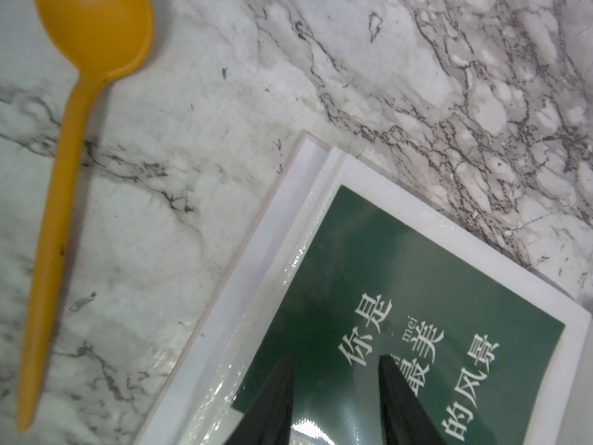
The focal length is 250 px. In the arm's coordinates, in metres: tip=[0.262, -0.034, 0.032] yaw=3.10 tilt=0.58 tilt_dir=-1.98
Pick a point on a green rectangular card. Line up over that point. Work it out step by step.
Green rectangular card: at (381, 294)
Going straight down, the gripper lands at: (324, 352)
Error right in the picture ≈ 0.027 m
Error up in the picture ≈ 0.022 m
Picture right, in the arm's axes = (cos(yaw), sin(yaw)) = (cos(3.10), sin(3.10)) = (-0.999, 0.042)
Picture up, in the arm's axes = (-sin(yaw), cos(yaw)) = (-0.042, -0.999)
Move = error right × picture right + error up × picture up = 0.027 × (-0.999, 0.042) + 0.022 × (-0.042, -0.999) = (-0.028, -0.021) m
Goal = tip + move = (0.262, -0.034) + (-0.028, -0.021) = (0.234, -0.055) m
Distance to move = √((-0.028)² + (-0.021)²) = 0.035 m
Lined up before the move (within 0.02 m)? 0.035 ≥ 0.02, so no
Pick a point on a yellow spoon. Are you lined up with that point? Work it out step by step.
Yellow spoon: at (100, 33)
Going straight down, the gripper lands at: (324, 352)
Error right in the picture ≈ -0.091 m
Error up in the picture ≈ 0.123 m
Picture right, in the arm's axes = (cos(yaw), sin(yaw)) = (cos(3.10), sin(3.10)) = (-0.999, 0.042)
Picture up, in the arm's axes = (-sin(yaw), cos(yaw)) = (-0.042, -0.999)
Move = error right × picture right + error up × picture up = -0.091 × (-0.999, 0.042) + 0.123 × (-0.042, -0.999) = (0.086, -0.127) m
Goal = tip + move = (0.262, -0.034) + (0.086, -0.127) = (0.348, -0.161) m
Distance to move = √(0.086² + (-0.127)²) = 0.153 m
Lined up (within 0.02 m)? 0.153 ≥ 0.02, so no
